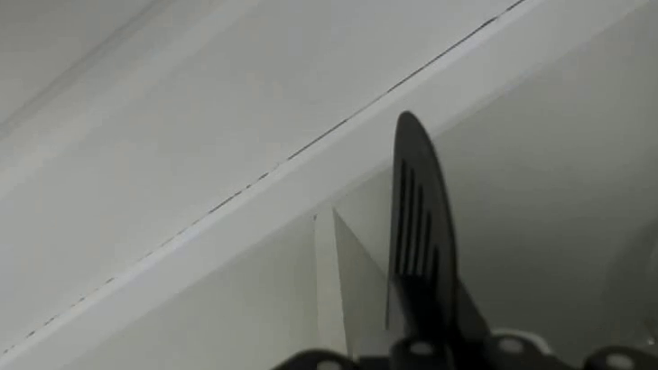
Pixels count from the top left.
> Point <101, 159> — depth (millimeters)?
536 millimeters
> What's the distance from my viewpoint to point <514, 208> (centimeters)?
35.7 centimeters
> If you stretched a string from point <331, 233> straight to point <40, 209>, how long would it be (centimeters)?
33.0 centimeters
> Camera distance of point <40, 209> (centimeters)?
54.7 centimeters
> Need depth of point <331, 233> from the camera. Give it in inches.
12.7 inches
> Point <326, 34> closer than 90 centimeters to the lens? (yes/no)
yes
